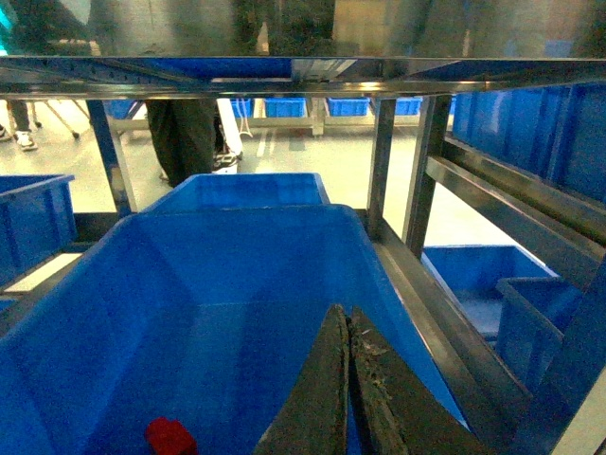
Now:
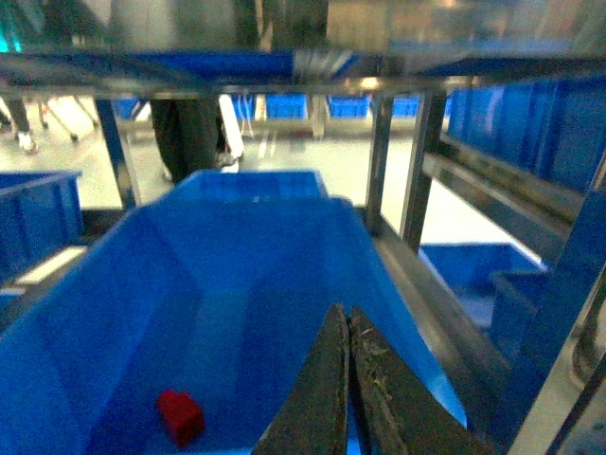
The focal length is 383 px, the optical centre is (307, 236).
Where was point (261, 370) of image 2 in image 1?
[259, 390]
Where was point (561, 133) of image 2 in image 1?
[576, 137]
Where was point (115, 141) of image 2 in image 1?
[107, 143]
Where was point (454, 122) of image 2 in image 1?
[459, 123]
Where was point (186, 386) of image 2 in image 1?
[179, 409]
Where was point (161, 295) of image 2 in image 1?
[154, 308]
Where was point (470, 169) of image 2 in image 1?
[476, 172]
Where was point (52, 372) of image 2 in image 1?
[29, 405]
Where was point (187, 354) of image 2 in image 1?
[180, 372]
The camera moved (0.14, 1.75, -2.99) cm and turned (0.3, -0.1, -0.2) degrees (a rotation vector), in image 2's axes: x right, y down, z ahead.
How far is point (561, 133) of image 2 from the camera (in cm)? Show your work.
Match in image 1: (576, 137)
Lens distortion: small
Corrected for the turn = (576, 137) rotated by (-0.3, 0.1, 0.2) degrees = (577, 140)
Disparity in x = 577 − 561 = 16 px
Pixels from centre = 577 − 307 = 270 px
Depth = (focal length × move right − pixels from centre × move ahead) / disparity = (383 × 0.14 − 270 × (-2.99)) / 16 = (53.62 − (-807.3)) / 16 = 860.92 / 16 = 53.8 cm
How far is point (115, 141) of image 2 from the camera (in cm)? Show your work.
Match in image 1: (107, 143)
Lens distortion: small
Corrected for the turn = (107, 143) rotated by (-0.3, 0.1, 0.2) degrees = (108, 145)
Disparity in x = 108 − 115 = -7 px, too small to triangulate
Estimated depth ≈ 94.0 cm
